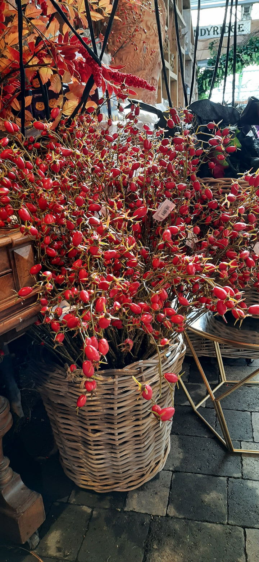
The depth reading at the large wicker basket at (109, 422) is 5.0 feet.
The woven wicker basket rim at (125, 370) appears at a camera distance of 4.7 feet.
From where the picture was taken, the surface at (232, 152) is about 6.3 feet away.
